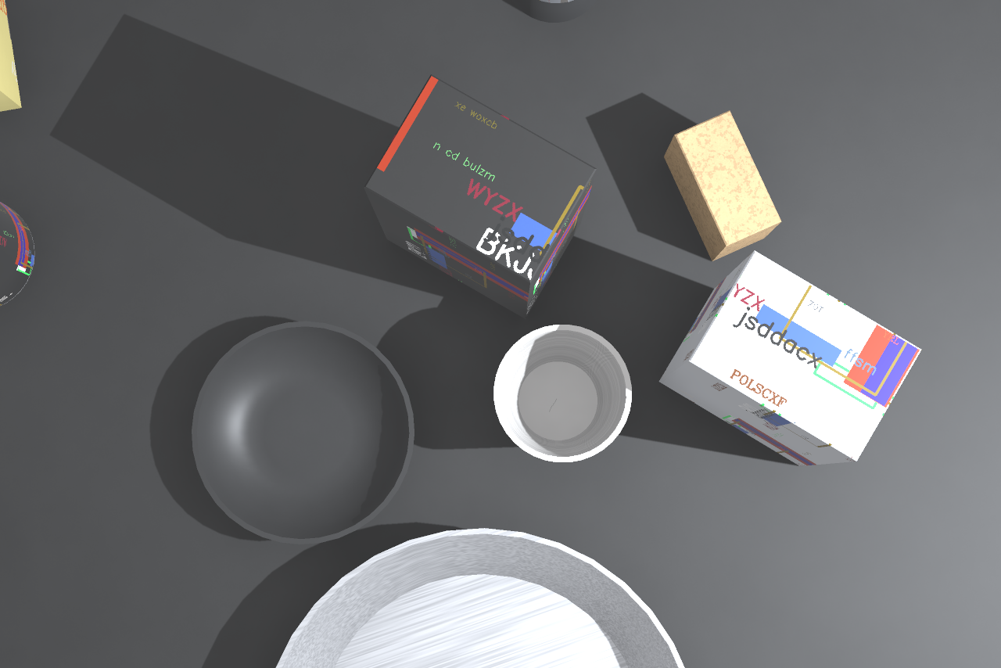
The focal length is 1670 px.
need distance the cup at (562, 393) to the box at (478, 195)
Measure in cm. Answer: roughly 19.1 centimeters
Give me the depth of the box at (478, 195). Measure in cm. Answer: roughly 80.5 centimeters
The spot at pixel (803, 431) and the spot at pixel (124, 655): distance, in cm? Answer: roughly 41.0 centimeters
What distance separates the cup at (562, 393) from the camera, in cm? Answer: roughly 96.1 centimeters
